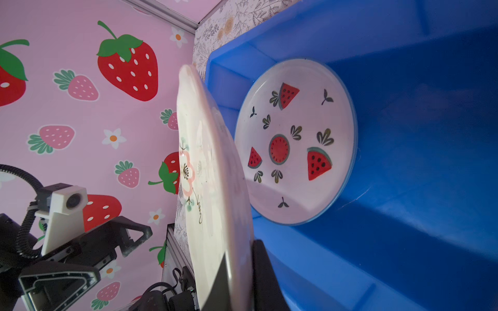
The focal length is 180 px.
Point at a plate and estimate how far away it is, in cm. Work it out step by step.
Pixel: (296, 136)
Endpoints: (278, 63), (317, 216)
Span in pixels = sqrt((317 - 278)^2 + (216 - 63)^2) = 158 px
Physical span ≈ 18.5 cm
Distance from the camera = focal length * physical span / span in pixels = 180 * 18.5 / 158 = 21.1 cm
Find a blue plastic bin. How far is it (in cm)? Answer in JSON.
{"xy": [400, 248], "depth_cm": 16.1}
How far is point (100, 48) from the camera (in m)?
0.515
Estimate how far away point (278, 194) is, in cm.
23.9
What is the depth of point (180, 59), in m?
0.655
